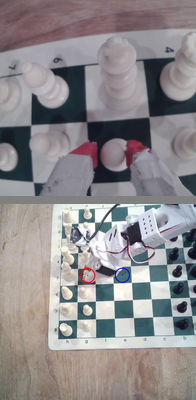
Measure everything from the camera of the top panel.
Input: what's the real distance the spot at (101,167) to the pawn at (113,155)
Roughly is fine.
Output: 2cm
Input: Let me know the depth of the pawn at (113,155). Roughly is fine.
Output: 11cm
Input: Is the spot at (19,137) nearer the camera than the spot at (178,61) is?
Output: no
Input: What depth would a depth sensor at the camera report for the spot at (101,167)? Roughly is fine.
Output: 13cm
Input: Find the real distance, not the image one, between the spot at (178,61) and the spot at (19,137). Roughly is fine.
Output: 11cm
